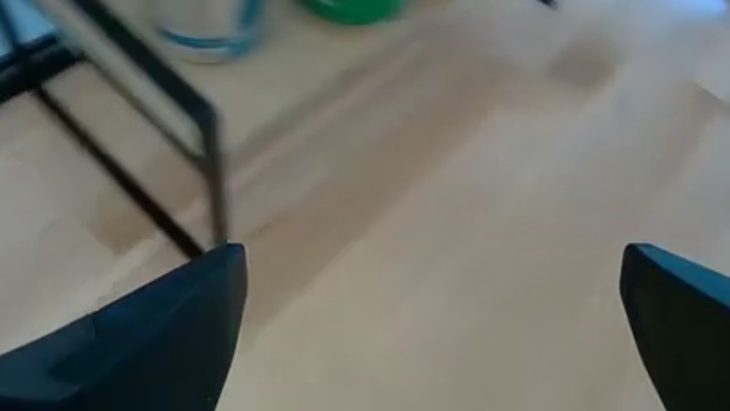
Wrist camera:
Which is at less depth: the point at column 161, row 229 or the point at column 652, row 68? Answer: point at column 161, row 229
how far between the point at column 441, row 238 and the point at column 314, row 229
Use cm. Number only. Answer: 8.9
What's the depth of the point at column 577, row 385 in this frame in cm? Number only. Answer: 37.5
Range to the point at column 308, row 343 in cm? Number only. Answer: 36.1
